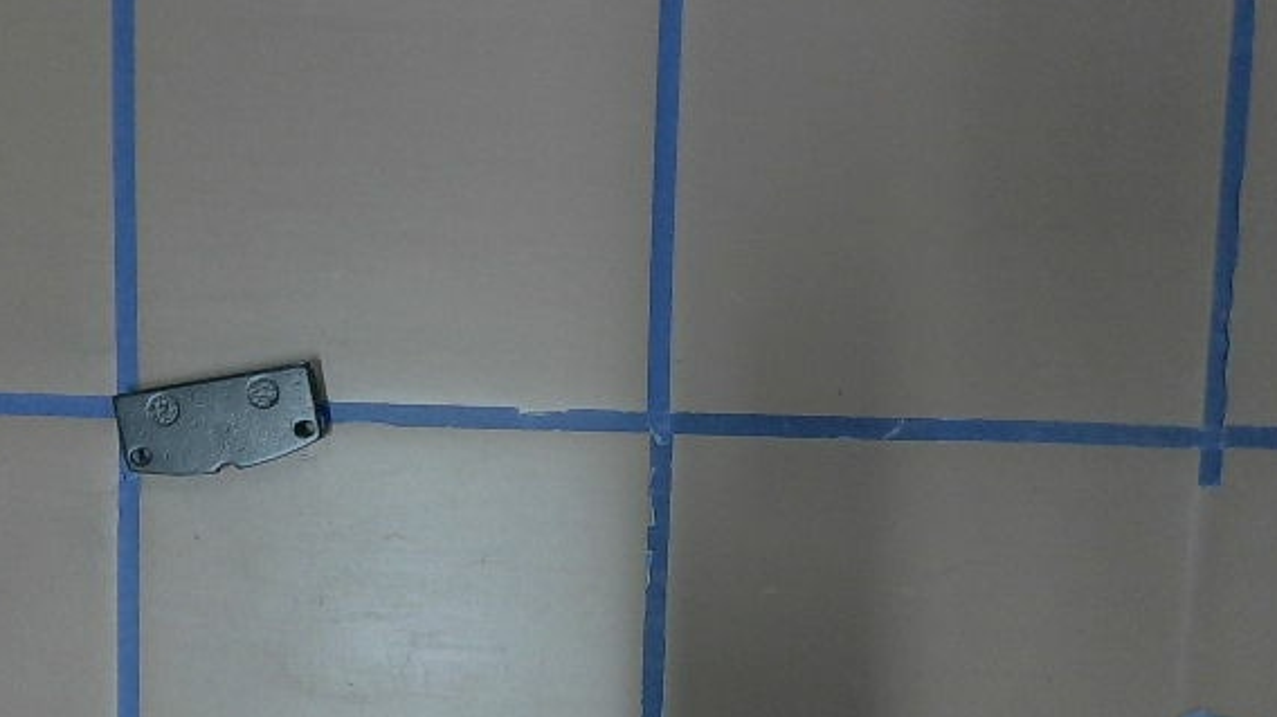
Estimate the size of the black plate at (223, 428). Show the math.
Actual span ≈ 9.2 cm
Edge pixels: (120, 441), (329, 405)
Apparent span = sqrt((329 - 120)^2 + (441 - 405)^2) = 212 px
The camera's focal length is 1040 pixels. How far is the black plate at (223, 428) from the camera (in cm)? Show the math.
Depth = focal length * actual span / apparent span = 1040 * 9.2 / 212 = 45.1 cm
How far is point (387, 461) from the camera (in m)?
0.47
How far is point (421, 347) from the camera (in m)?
0.46
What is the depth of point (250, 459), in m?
0.46
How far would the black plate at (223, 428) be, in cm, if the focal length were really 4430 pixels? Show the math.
Depth = focal length * actual span / apparent span = 4430 * 9.2 / 212 = 192.2 cm
